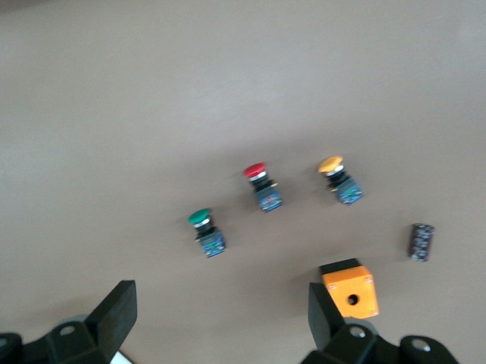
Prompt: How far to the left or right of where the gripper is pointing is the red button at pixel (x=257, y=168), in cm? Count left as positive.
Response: -3.4

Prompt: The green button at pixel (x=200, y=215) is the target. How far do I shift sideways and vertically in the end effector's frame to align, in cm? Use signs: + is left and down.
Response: 6.2, 3.5

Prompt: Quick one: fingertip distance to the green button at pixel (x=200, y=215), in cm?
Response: 34.3

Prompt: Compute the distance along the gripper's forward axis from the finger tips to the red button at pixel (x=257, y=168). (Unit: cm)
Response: 32.3

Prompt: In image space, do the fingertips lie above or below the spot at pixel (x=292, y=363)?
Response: above

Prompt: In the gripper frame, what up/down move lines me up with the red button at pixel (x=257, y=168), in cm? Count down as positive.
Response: -4.6

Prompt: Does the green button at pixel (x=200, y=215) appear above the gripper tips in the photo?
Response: yes

